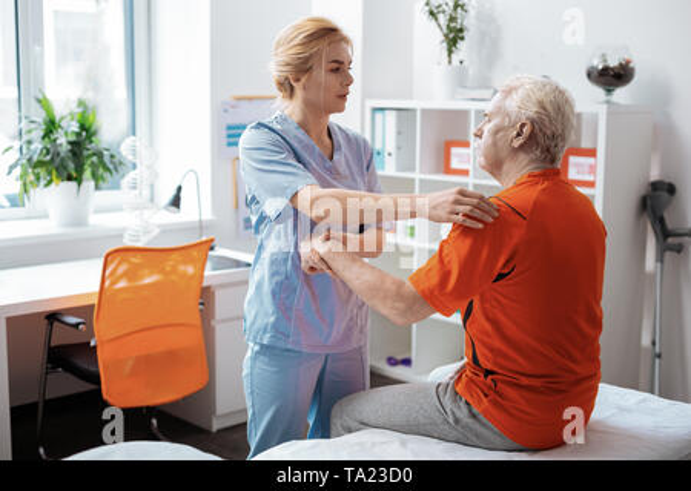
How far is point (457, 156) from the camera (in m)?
3.650
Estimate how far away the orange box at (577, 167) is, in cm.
317.0
